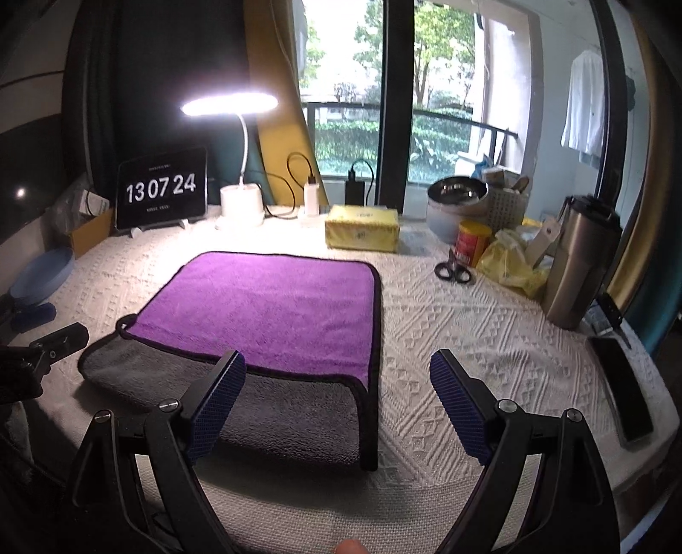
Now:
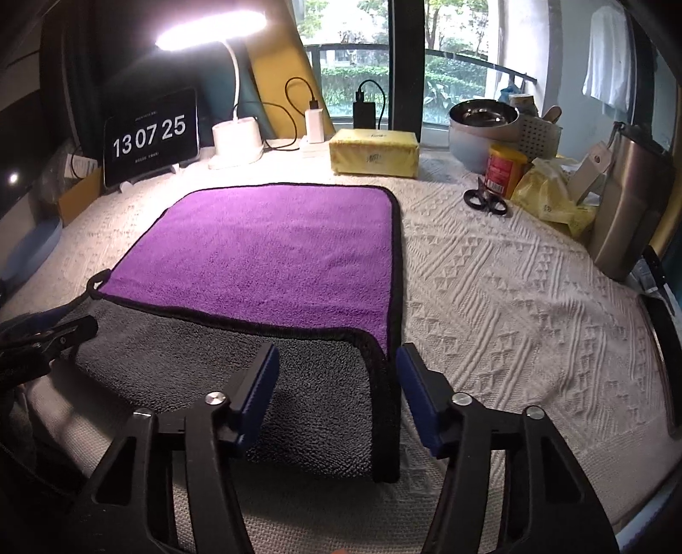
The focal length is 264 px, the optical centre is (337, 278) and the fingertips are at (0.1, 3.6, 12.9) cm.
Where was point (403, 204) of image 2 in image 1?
[384, 278]
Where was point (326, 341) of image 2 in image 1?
[326, 382]
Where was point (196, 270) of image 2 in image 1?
[219, 326]
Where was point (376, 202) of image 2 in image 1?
[362, 276]
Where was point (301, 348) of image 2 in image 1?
[309, 387]
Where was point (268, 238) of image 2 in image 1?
[277, 304]
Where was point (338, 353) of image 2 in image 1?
[335, 391]
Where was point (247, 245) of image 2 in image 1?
[260, 309]
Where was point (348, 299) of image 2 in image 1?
[341, 355]
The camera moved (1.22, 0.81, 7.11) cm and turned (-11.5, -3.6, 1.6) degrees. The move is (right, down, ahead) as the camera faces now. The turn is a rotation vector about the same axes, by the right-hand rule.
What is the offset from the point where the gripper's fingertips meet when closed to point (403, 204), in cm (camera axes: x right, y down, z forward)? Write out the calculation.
In image 1: (384, 278)
Lens distortion: too large to triangulate
Depth by eye ≈ 27.8 cm
Right of the camera ≈ 7.3 cm
Down from the camera ≈ -8.3 cm
From the fingertips = (right, down, depth) - fingertips = (7.3, -8.3, 27.8) - (0.1, 3.6, 12.9) = (7.2, -11.9, 14.9) cm
Between the fingers? no
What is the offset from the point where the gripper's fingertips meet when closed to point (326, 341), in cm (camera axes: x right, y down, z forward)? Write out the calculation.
In image 1: (326, 382)
Lens distortion: small
With the camera's turn undone = (326, 382) rotated by (11.5, 3.6, -1.6) degrees = (345, 325)
Shift in x = 345 - 326 = 19 px
Pixels from centre = 345 - 337 = 8 px
Depth = (focal length * move right - pixels from centre * move ahead) / shift = (264 * 1.22 - 8 * 7.11) / 19 = (322.08 - 56.88) / 19 = 265.2 / 19 = 14.0 cm
Right of the camera = (x - centre x) * depth / focal length = (326 - 337) * 14.0 / 264 = -0.6 cm
Down from the camera = (y - centre y) * depth / focal length = (341 - 278) * 14.0 / 264 = 3.3 cm
From the fingertips = (right, down, depth) - fingertips = (-0.6, 3.3, 14.0) - (0.1, 3.6, 12.9) = (-0.7, -0.3, 1.1) cm
Between the fingers? maybe
